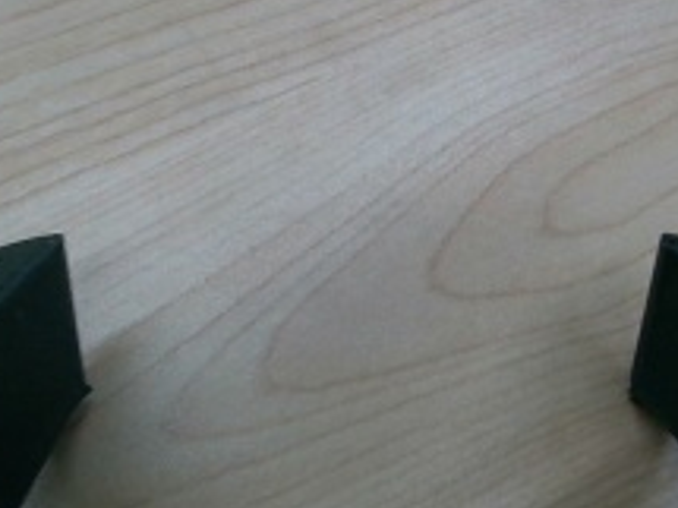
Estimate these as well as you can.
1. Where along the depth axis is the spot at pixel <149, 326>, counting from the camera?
Around 10.1cm.
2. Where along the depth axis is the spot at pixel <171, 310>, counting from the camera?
Around 10.3cm.
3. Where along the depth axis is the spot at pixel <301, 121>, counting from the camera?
Around 12.0cm.
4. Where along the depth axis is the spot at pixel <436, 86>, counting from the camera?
Around 12.4cm.
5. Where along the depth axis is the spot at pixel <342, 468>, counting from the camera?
Around 9.3cm.
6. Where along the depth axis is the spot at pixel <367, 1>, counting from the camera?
Around 13.3cm.
